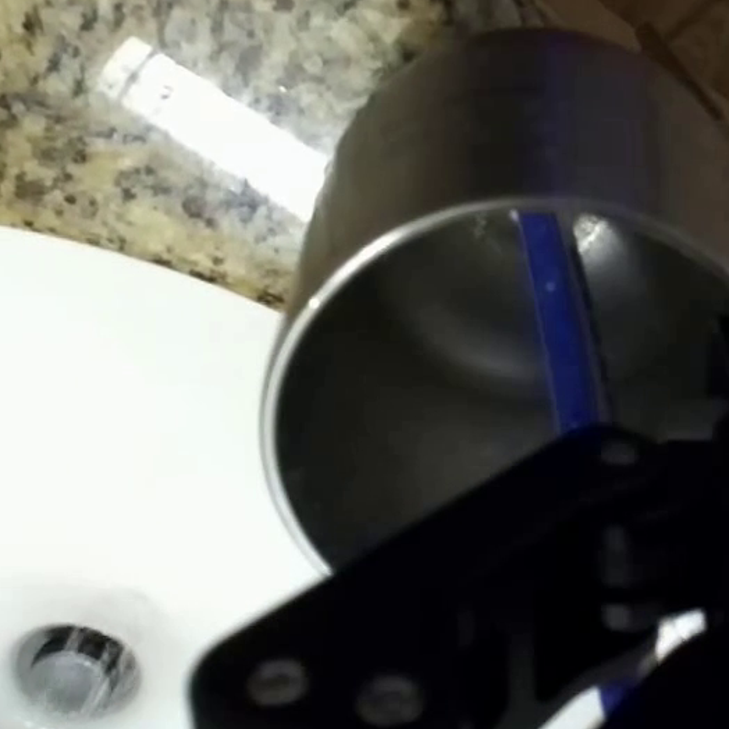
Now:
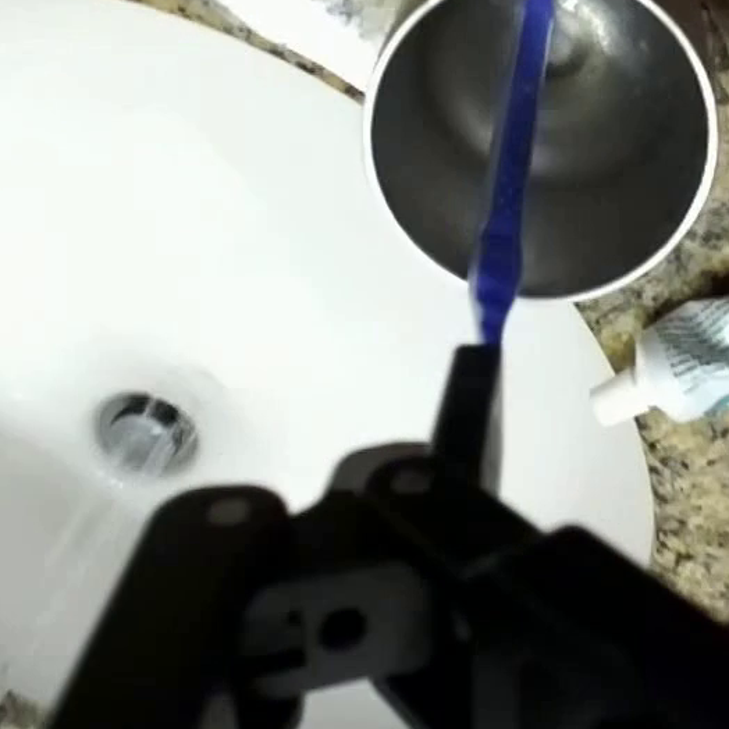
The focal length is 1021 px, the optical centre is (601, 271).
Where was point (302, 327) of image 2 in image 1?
[248, 531]
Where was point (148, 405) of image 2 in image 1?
[71, 637]
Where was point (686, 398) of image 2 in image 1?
out of view
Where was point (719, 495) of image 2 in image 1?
out of view
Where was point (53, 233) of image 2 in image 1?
out of view
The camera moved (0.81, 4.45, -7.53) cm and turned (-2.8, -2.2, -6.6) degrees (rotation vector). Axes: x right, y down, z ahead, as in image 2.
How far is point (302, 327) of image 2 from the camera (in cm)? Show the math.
Same point in image 1: (248, 531)
Lens distortion: small
With the camera's turn undone = (248, 531) rotated by (2.8, 2.2, 6.6) degrees = (271, 437)
Parallax in y = 437 - 327 = 110 px
Pixels from centre = 437 - 271 = 166 px
Depth = (focal length · move down - pixels from centre · move ahead) / parallax = (1021 · 4.45 - 166 · (-7.53)) / 110 = (4543.45 - (-1249.98)) / 110 = 5793.43 / 110 = 52.7 cm
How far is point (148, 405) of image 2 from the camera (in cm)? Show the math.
Same point in image 1: (71, 637)
Lens distortion: small
With the camera's turn undone = (71, 637) rotated by (2.8, 2.2, 6.6) degrees = (93, 517)
Parallax in y = 517 - 405 = 112 px
Pixels from centre = 517 - 271 = 246 px
Depth = (focal length · move down - pixels from centre · move ahead) / parallax = (1021 · 4.45 - 246 · (-7.53)) / 112 = (4543.45 - (-1852.38)) / 112 = 6395.83 / 112 = 57.1 cm
